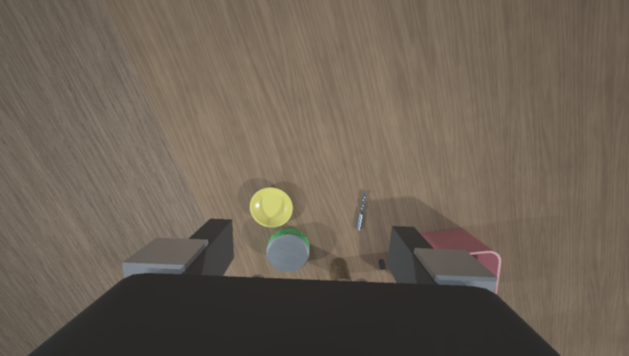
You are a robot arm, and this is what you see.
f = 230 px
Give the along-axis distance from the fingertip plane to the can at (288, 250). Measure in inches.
11.3 in
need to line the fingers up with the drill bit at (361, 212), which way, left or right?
Right
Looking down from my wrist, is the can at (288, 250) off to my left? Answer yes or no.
Yes
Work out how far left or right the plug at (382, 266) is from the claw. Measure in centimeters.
Right 14.3 cm
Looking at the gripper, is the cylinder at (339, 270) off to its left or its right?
Right
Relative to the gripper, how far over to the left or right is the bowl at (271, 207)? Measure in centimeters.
Left 8.7 cm
